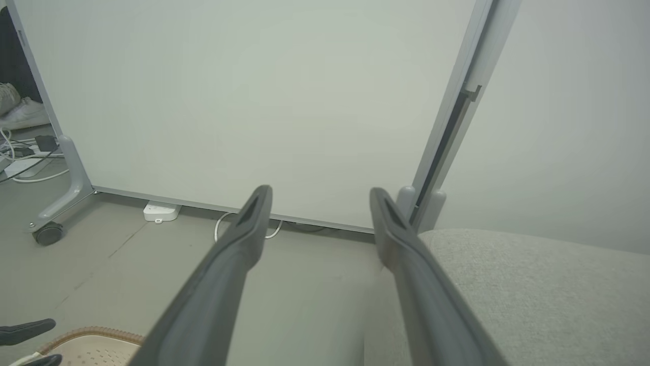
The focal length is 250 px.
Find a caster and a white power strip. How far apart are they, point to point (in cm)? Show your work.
Caster: pixel (48, 233), depth ~ 62.9 cm
White power strip: pixel (161, 211), depth ~ 76.0 cm
Offset across the image ~ 24.3 cm
Depth offset = 76.0 - 62.9 = 13.1 cm
Total distance = sqrt(offset across the image**2 + depth offset**2) = sqrt(24.3**2 + 13.1**2) = 27.6 cm
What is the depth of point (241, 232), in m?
0.080
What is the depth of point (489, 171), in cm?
59.2
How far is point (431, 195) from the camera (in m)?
0.641
